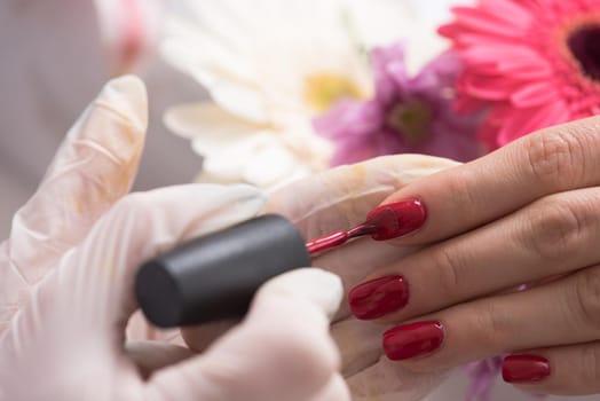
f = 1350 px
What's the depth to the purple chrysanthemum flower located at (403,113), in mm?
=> roughly 416 mm
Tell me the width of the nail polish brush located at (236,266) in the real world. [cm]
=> roughly 1.6 cm
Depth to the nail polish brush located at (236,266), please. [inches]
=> roughly 10.6 in
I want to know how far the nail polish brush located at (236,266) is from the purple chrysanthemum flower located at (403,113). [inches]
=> roughly 6.3 in
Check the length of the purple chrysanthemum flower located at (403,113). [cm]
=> roughly 5.0 cm
